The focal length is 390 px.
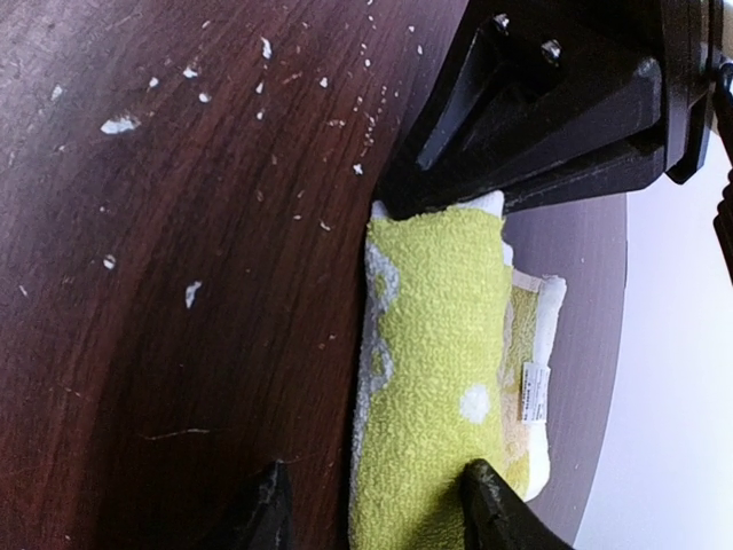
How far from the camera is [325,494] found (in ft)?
0.35

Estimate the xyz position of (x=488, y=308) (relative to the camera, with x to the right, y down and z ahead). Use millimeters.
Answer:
(29, 9, 95)

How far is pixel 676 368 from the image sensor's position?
1.408ft

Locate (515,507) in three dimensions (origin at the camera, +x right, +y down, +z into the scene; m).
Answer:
(0.029, 0.048, 0.066)

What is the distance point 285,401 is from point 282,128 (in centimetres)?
7.3

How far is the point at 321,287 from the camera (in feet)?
0.35

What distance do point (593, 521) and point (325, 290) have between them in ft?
1.89

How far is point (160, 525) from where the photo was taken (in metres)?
0.07

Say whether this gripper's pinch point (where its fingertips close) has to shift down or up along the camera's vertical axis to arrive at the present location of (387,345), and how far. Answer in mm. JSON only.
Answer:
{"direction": "up", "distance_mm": 37}

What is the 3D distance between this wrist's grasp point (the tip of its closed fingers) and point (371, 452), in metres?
0.01

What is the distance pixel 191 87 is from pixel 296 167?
0.04m

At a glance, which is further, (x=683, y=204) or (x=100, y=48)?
(x=683, y=204)

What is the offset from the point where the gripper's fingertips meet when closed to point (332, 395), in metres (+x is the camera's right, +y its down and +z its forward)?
(-0.013, -0.018, 0.018)

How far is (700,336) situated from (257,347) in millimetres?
604

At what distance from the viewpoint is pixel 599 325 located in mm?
369

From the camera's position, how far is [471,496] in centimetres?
8.2

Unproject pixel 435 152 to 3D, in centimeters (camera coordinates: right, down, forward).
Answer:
(1.8, -3.5, 10.9)

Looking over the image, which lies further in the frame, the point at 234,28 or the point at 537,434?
the point at 537,434

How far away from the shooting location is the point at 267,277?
96 millimetres

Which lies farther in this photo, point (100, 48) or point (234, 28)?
point (234, 28)

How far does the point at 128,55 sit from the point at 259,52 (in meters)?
0.04

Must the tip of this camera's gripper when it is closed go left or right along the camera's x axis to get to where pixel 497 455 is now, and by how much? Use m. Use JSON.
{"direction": "right", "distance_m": 0.031}

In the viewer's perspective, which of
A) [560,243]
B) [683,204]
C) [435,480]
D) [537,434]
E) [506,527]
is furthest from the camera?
[683,204]

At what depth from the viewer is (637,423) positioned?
0.44m

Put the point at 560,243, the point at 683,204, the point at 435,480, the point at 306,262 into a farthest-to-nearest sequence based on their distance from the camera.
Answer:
the point at 683,204
the point at 560,243
the point at 306,262
the point at 435,480

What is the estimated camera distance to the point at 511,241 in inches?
7.66

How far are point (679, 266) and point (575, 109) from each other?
59.0 cm
